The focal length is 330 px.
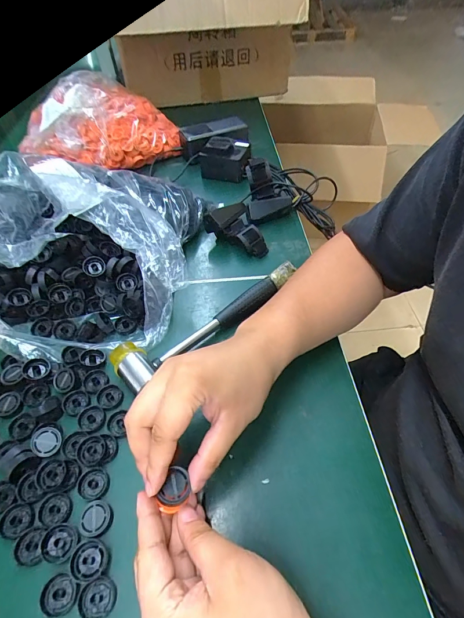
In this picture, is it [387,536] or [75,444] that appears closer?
[387,536]

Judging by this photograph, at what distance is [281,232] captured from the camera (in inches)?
19.72

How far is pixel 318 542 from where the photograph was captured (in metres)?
0.261

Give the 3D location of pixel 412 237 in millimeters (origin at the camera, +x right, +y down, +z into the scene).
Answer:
(172, -68, 314)

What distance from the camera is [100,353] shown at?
368 millimetres

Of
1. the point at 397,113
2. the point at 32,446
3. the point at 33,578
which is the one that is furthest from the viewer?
the point at 397,113

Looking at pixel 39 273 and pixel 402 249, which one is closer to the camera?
pixel 402 249

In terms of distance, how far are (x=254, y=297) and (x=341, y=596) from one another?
10.98 inches

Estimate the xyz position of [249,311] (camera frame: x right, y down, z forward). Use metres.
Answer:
(0.021, 0.003, 0.396)

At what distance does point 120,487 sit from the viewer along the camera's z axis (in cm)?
29.1

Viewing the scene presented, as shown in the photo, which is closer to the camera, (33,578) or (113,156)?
(33,578)

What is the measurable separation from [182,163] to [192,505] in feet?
1.837

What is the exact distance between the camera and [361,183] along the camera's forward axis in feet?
4.086

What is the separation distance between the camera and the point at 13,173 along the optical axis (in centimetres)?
39.0

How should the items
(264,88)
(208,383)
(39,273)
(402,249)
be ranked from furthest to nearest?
(264,88) > (39,273) > (402,249) > (208,383)

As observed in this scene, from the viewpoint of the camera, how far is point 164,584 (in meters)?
0.185

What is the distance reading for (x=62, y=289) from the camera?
1.363ft

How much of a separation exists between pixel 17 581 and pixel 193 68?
0.923 metres

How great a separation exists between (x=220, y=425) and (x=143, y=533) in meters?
0.081

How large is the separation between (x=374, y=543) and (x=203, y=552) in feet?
0.484

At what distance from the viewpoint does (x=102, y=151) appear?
1.946 feet

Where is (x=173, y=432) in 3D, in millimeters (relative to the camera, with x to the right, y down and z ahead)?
(-39, 83, 219)

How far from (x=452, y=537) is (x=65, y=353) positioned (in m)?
0.417
